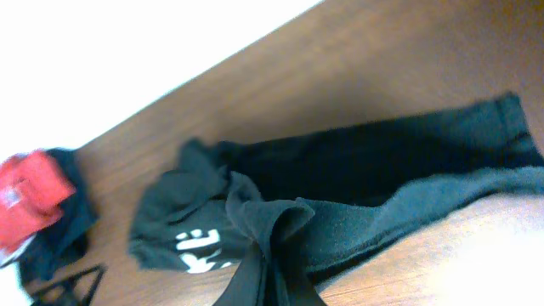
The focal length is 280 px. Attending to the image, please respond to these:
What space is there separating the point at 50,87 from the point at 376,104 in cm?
57.1

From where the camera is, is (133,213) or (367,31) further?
(133,213)

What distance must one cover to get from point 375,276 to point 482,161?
0.228 m

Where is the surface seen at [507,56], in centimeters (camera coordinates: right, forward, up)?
(34.0, 39.1, 13.7)

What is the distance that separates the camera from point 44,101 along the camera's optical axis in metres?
0.520

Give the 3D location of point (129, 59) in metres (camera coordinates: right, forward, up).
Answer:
(-0.253, 0.496, 0.167)

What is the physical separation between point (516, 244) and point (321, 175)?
0.275m

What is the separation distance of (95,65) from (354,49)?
45.3cm

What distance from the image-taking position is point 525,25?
15.25 inches

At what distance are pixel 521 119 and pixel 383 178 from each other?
196mm

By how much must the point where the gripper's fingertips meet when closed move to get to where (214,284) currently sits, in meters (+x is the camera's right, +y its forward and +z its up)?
(-0.104, 0.427, -0.217)

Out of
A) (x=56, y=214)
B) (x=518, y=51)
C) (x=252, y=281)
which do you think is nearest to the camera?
(x=252, y=281)

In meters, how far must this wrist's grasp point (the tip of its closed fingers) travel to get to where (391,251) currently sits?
0.390

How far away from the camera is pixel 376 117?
1.468ft

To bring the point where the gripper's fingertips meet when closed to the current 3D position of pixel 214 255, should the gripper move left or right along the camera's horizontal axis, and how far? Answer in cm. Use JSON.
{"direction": "left", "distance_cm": 10.4}

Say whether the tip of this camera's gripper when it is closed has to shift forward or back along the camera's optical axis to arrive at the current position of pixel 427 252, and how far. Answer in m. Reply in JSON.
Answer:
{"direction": "forward", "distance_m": 0.306}

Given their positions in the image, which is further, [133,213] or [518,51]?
[133,213]

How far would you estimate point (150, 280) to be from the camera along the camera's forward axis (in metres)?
0.580

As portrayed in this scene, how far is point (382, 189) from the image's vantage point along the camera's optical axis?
42.7cm

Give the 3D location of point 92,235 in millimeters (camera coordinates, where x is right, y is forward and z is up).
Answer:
(-427, 659, -202)

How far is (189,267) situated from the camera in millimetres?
541

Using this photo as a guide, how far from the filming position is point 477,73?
403 mm

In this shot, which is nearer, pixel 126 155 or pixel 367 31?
pixel 367 31

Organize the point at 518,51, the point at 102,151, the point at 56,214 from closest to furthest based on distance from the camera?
the point at 518,51, the point at 56,214, the point at 102,151

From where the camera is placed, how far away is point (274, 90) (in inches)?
20.56

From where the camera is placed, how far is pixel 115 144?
0.666 metres

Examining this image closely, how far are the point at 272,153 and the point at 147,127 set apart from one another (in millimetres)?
318
